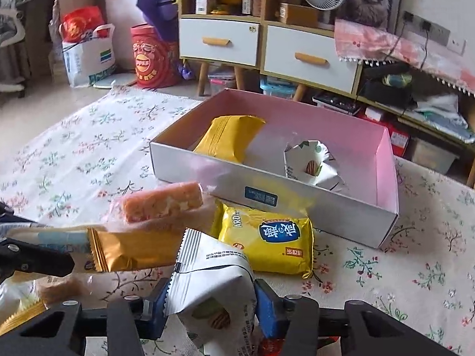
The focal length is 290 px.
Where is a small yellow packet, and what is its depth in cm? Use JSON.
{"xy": [228, 137], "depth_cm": 29.1}
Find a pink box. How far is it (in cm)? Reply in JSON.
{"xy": [364, 218], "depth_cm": 22.4}
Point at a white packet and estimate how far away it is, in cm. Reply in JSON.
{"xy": [211, 293], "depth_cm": 11.8}
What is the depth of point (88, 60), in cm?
136.0
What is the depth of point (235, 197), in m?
0.274
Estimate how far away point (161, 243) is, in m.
0.201
